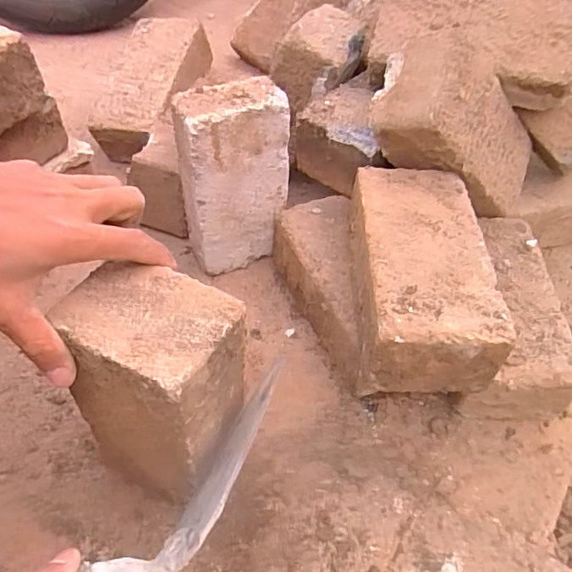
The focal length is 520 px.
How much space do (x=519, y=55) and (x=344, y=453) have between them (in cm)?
42.3

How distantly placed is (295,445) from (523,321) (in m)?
0.243

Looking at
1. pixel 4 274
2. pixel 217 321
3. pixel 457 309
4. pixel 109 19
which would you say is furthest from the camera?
pixel 109 19

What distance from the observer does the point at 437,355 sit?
0.394 meters

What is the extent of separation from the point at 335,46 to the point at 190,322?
16.34 inches

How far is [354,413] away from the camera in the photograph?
0.515m

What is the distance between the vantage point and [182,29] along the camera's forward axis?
0.753 meters

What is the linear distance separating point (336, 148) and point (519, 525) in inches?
15.74

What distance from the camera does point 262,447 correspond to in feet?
1.602

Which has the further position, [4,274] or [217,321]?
[217,321]

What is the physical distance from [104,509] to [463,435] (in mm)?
333

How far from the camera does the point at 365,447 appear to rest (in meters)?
0.491

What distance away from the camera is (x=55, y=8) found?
1.027 m

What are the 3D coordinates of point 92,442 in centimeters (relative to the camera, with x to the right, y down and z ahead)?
(-18.0, 14.6, 48.7)

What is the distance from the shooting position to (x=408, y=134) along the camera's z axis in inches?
18.74

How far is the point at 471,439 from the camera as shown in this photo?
0.501 metres

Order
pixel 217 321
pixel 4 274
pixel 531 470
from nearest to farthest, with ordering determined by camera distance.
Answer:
pixel 4 274
pixel 217 321
pixel 531 470

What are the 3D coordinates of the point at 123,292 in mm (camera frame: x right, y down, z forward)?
(-103, 4, 332)

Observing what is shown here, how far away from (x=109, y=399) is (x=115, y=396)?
0.013 metres

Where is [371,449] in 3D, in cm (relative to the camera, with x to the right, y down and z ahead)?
(7.9, 15.2, 48.8)

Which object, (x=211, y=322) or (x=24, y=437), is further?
(x=24, y=437)

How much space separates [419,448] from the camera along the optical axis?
0.492 metres
